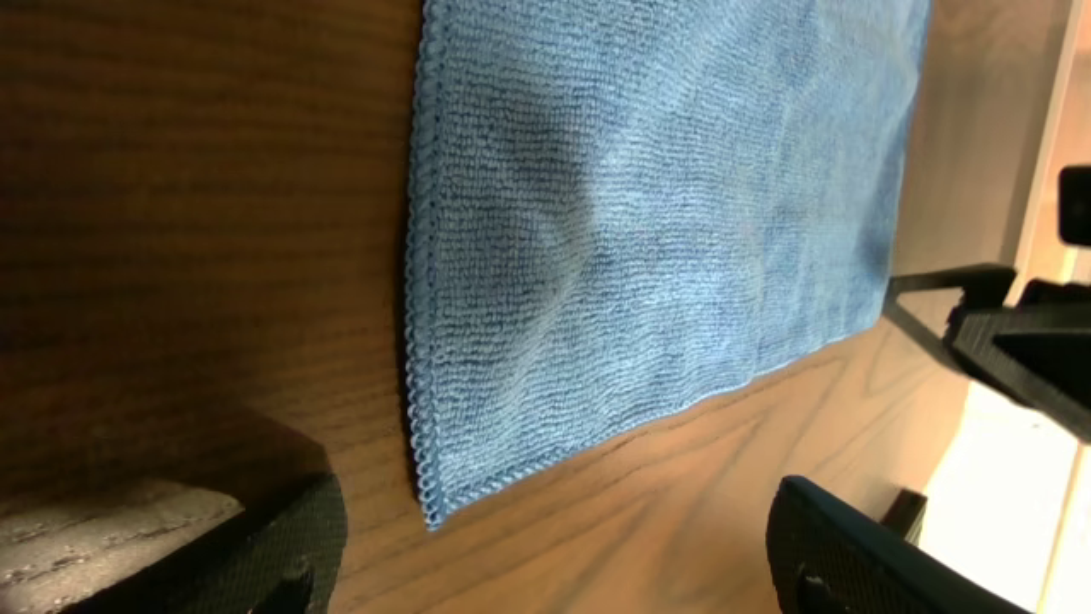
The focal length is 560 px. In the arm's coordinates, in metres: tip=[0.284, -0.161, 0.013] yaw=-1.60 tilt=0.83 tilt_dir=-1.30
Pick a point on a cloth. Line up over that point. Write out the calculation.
Cloth: at (660, 137)
Going straight down, the gripper lands at: (446, 448)
Error right in the picture ≈ 0.072 m
Error up in the picture ≈ 0.066 m
Picture right, in the arm's axes = (cos(yaw), sin(yaw)) = (cos(-1.60), sin(-1.60)) = (-0.029, -1.000)
Picture up, in the arm's axes = (-sin(yaw), cos(yaw)) = (1.000, -0.029)
Move = error right × picture right + error up × picture up = 0.072 × (-0.029, -1.000) + 0.066 × (1.000, -0.029) = (0.064, -0.074) m
Goal = tip + move = (0.284, -0.161) + (0.064, -0.074) = (0.348, -0.235) m
Distance to move = √(0.064² + (-0.074)²) = 0.098 m
Already lined up (within 0.02 m)? 0.098 ≥ 0.02, so no
